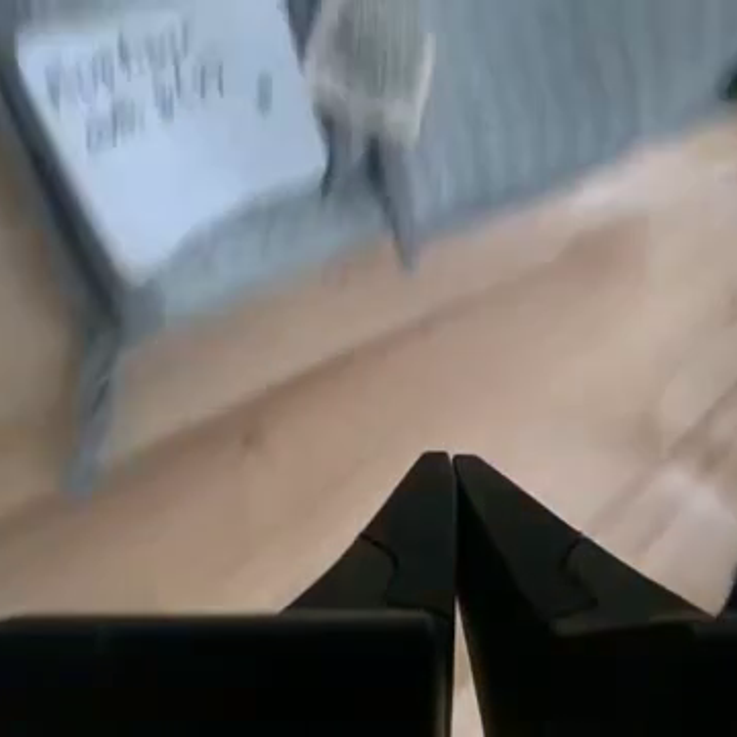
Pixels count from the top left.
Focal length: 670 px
Query: left/right + up/down from the gripper's centerline to the white handwritten paper tag @ (170, 103)
Roughly is fine. Say it as you would aloud.
Result: Left five centimetres, then up six centimetres.
Query: depth of the white handwritten paper tag @ (170, 103)
Roughly is fine. Say it as you would aloud.
Result: Eleven centimetres.
